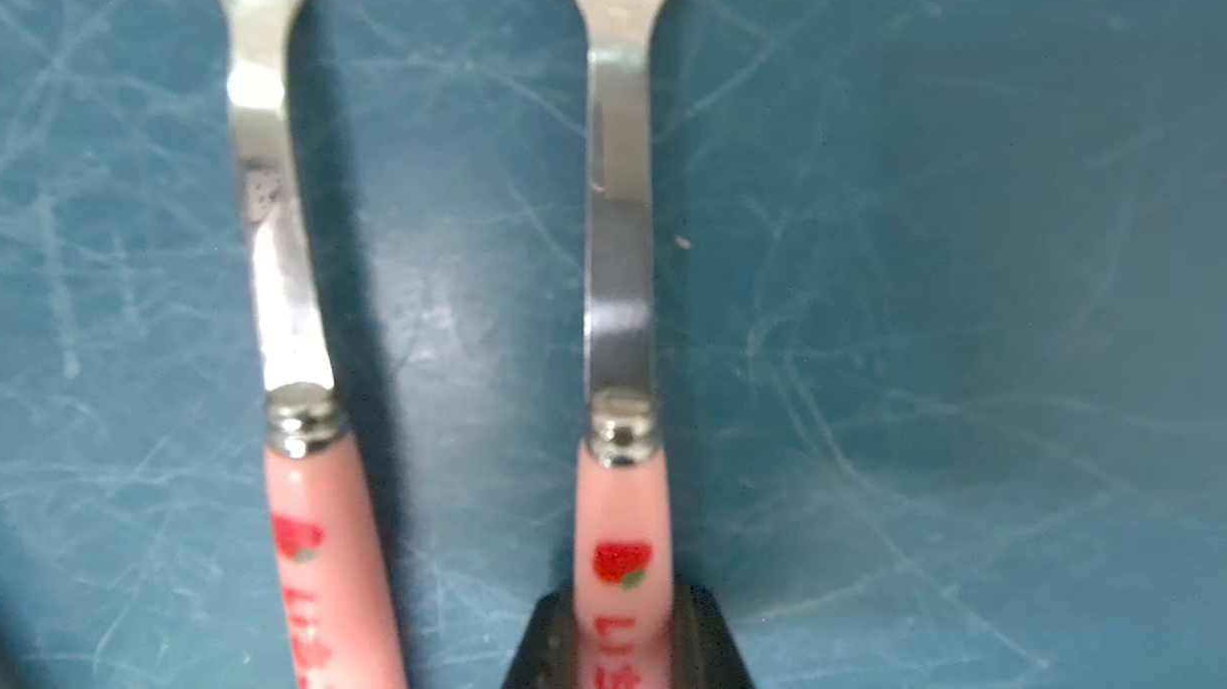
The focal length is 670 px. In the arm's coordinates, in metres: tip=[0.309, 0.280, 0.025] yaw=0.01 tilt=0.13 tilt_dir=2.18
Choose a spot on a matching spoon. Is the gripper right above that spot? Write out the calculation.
Matching spoon: at (616, 477)
Going straight down, the gripper lands at: (620, 631)
Error right in the image ≈ -0.001 m
Error up in the image ≈ 0.029 m
Image right, in the arm's axes = (cos(yaw), sin(yaw)) = (cos(0.01), sin(0.01)) = (1.000, 0.010)
Image up, in the arm's axes = (-sin(yaw), cos(yaw)) = (-0.010, 1.000)
Move = error right · image right + error up · image up = -0.001 · (1.000, 0.010) + 0.029 · (-0.010, 1.000) = (-0.001, 0.029) m
Target = tip + move = (0.309, 0.280) + (-0.001, 0.029) = (0.308, 0.309) m
Length of the move = √((-0.001)² + 0.029²) = 0.029 m
Lined up (within 0.02 m)? 0.029 ≥ 0.02, so no
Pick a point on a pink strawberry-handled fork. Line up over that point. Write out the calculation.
Pink strawberry-handled fork: at (292, 283)
Going straight down, the gripper lands at: (620, 631)
Error right in the image ≈ -0.040 m
Error up in the image ≈ 0.049 m
Image right, in the arm's axes = (cos(yaw), sin(yaw)) = (cos(0.01), sin(0.01)) = (1.000, 0.010)
Image up, in the arm's axes = (-sin(yaw), cos(yaw)) = (-0.010, 1.000)
Move = error right · image right + error up · image up = -0.040 · (1.000, 0.010) + 0.049 · (-0.010, 1.000) = (-0.040, 0.049) m
Target = tip + move = (0.309, 0.280) + (-0.040, 0.049) = (0.269, 0.329) m
Length of the move = √((-0.040)² + 0.049²) = 0.063 m
Lined up already (within 0.02 m)? 0.063 ≥ 0.02, so no
